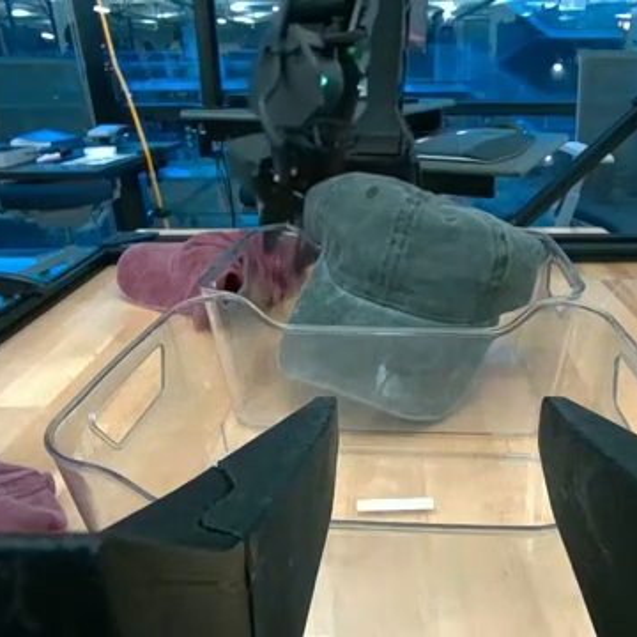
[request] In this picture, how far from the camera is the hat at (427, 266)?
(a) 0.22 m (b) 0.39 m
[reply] (b)
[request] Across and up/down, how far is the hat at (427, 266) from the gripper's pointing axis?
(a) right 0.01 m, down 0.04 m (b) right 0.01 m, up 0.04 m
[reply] (a)
